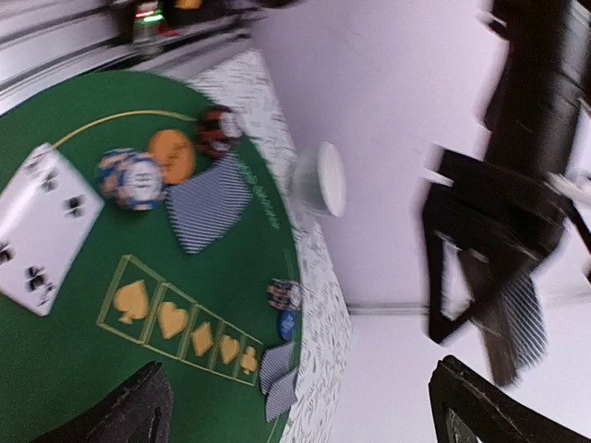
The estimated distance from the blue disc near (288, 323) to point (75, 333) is 28.5 centimeters.
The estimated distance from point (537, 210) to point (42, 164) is 25.0 centimeters.
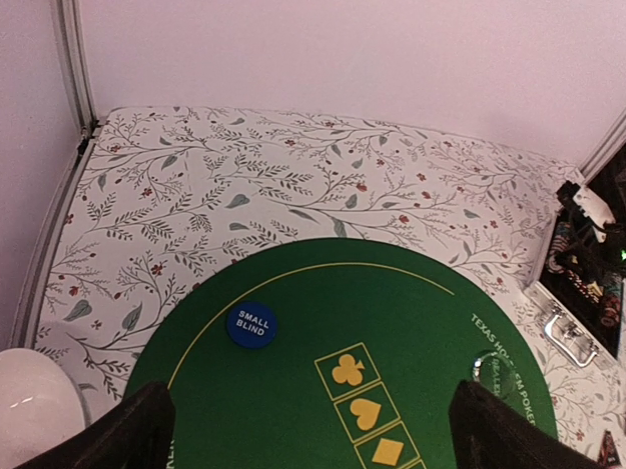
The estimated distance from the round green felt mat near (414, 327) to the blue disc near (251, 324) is 17.5 centimeters.
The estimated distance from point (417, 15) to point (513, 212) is 36.7 centimeters.
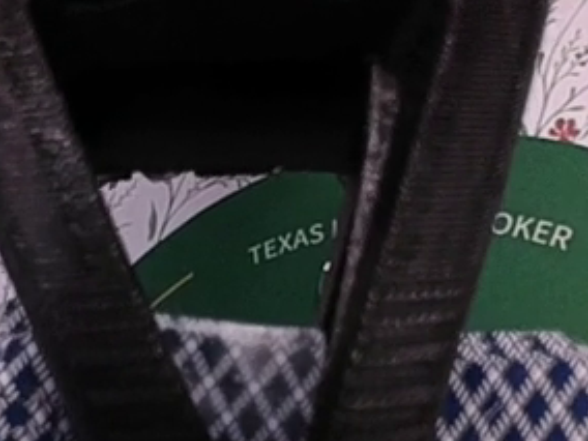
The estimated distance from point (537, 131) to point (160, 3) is 29.1 centimeters.
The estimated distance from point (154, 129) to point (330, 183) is 28.5 centimeters.
